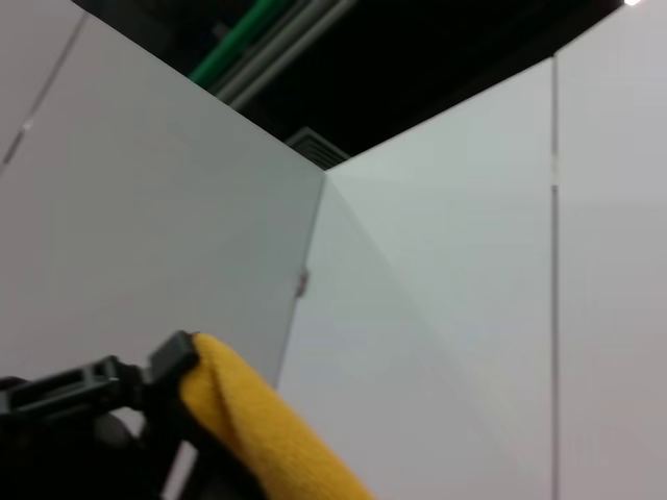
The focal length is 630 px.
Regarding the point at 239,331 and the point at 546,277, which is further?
the point at 239,331

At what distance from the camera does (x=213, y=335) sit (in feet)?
2.546

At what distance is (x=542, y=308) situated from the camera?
1.908 ft

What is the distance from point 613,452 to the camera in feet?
1.557

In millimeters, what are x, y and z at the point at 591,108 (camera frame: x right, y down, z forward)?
(251, -143, 637)

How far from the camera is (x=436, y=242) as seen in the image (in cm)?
72.9

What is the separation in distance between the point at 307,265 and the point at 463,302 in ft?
1.003

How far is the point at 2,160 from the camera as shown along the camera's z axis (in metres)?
0.665

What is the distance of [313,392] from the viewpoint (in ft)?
2.504

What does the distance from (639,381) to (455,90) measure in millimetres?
2332

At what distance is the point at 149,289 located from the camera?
735 millimetres

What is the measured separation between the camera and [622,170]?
57.6 cm

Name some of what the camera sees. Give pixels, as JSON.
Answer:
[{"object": "yellow towel", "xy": [261, 427]}]

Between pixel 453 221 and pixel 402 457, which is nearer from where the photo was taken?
pixel 402 457

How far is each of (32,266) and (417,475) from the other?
44.0 centimetres

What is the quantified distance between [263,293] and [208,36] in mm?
1946

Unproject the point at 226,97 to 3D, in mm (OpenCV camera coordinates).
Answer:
(-444, -604, 2471)
